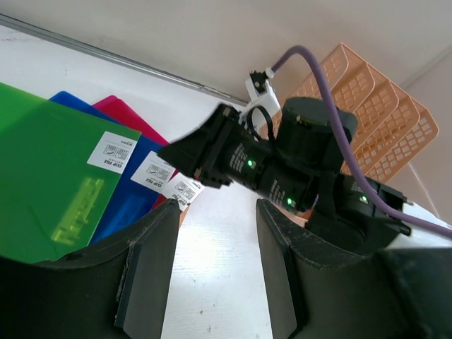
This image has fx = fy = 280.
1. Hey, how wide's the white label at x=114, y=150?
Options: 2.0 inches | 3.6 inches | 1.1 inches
2.0 inches
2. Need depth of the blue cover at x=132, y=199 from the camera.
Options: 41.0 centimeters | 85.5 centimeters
41.0 centimeters
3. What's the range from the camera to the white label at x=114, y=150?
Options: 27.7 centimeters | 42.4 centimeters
42.4 centimeters
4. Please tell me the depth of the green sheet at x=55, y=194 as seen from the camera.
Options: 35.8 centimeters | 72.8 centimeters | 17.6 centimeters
35.8 centimeters
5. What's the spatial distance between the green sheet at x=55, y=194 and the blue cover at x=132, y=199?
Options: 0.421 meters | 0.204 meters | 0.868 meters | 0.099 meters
0.099 meters
